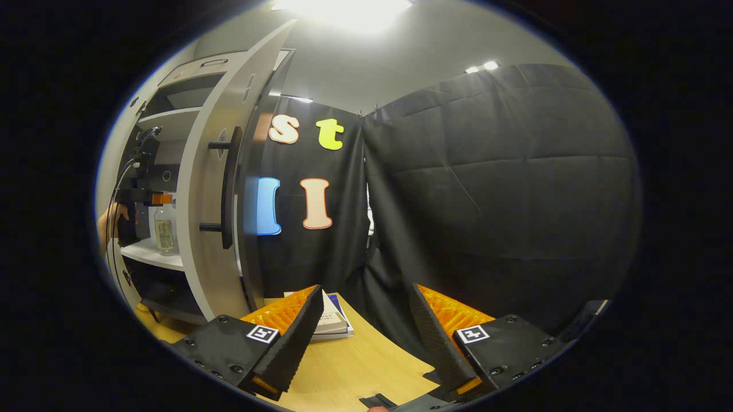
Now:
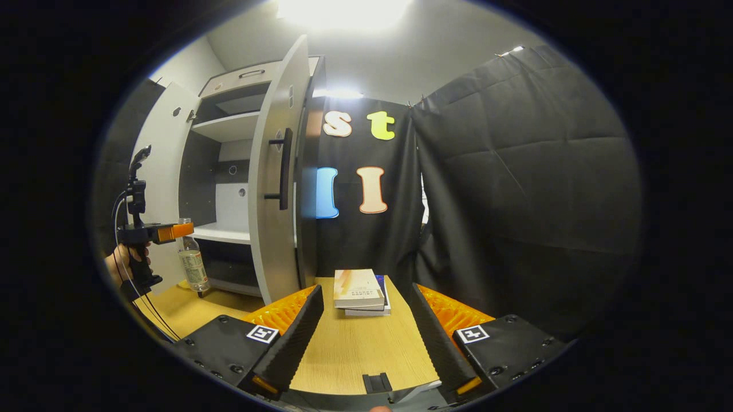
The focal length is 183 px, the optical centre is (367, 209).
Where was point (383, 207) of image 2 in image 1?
[328, 222]
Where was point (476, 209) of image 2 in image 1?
[428, 224]
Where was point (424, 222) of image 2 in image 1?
[369, 237]
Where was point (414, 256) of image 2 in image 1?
[361, 271]
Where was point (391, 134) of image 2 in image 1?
[339, 143]
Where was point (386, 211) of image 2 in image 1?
[331, 226]
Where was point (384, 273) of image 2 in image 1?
[335, 291]
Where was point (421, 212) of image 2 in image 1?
[366, 227]
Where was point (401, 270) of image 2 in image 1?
[349, 287]
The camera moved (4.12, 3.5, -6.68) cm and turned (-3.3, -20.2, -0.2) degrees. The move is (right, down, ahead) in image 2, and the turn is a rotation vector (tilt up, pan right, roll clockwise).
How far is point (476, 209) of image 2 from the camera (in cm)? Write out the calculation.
In image 1: (428, 224)
Lens distortion: too large to triangulate
Estimated depth: about 68.6 cm
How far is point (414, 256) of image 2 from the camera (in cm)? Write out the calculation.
In image 1: (361, 271)
Lens distortion: too large to triangulate
Estimated depth: about 110.9 cm
